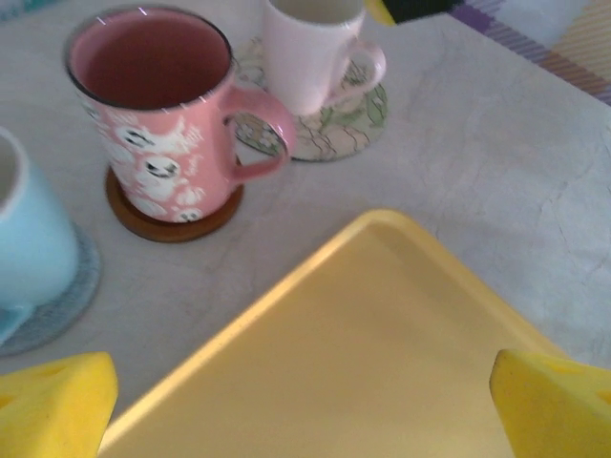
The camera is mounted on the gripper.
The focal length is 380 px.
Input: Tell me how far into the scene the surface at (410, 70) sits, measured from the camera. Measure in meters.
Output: 0.424 meters.
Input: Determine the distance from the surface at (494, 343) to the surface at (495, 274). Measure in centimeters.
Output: 6.0 centimeters.
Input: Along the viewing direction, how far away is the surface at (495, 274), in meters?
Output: 0.310 meters.
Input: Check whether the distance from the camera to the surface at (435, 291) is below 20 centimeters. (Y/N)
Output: N.
